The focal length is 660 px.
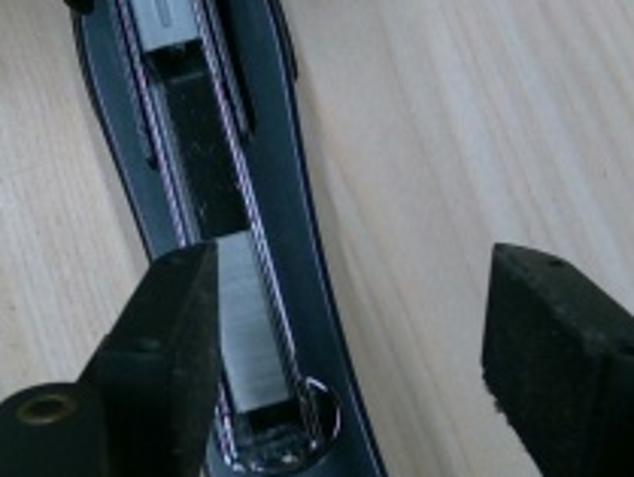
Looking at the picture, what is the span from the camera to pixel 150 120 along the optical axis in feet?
0.437

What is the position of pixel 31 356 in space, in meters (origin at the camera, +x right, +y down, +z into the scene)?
(-0.073, 0.030, 0.166)

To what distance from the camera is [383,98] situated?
0.177m

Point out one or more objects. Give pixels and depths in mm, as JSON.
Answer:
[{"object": "opened stapler", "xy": [201, 165], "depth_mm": 132}]

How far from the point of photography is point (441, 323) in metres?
0.169

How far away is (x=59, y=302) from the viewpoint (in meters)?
0.168

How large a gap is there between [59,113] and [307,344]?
92mm

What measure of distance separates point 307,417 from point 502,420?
2.08 inches

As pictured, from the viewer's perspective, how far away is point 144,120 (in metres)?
0.133

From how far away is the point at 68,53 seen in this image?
0.584ft

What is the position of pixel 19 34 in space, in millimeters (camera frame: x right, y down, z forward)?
(-81, -56, 178)

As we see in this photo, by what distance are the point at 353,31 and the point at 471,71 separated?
0.110ft

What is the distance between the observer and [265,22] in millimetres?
161

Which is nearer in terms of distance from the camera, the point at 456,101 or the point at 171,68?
the point at 171,68

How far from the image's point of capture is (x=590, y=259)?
0.565 feet

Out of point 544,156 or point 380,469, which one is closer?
point 380,469

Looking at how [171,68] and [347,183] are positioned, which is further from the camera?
[347,183]

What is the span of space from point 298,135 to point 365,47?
0.036m
